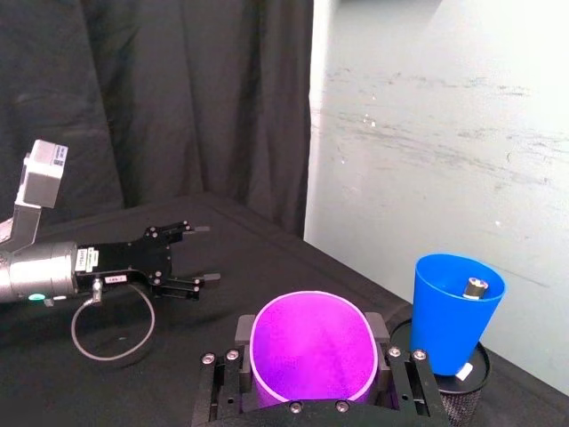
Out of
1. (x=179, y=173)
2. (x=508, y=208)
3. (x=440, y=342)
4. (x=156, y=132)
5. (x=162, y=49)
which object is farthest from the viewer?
(x=179, y=173)

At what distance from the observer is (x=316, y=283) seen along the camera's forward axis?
561 mm

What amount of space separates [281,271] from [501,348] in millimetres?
521

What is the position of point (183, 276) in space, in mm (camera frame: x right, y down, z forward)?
(-163, 101, 571)

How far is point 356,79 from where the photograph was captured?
0.845m

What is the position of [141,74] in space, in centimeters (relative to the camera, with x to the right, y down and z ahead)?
(-30.2, -29.7, 74.0)

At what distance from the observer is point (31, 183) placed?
0.279 m

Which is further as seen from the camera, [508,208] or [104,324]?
[508,208]

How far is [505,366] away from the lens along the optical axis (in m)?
0.410

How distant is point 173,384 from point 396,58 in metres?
0.736

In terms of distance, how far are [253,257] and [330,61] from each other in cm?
56.5

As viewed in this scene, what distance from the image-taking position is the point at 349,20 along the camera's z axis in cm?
81.7

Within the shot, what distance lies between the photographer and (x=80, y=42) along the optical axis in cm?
64.8

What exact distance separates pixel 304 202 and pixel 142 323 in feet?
2.141

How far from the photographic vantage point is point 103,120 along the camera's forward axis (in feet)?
2.366

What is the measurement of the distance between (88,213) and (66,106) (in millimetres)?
233

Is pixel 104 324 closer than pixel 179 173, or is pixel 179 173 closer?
pixel 104 324

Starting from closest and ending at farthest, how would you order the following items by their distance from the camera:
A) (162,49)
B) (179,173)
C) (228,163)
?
(162,49) → (179,173) → (228,163)

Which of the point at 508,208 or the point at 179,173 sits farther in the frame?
the point at 179,173

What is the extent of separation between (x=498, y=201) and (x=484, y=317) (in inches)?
19.97

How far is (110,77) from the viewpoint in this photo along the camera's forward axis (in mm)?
703

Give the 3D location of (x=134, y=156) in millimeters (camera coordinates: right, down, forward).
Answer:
(-340, -132, 797)

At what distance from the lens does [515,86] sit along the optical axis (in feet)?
1.951
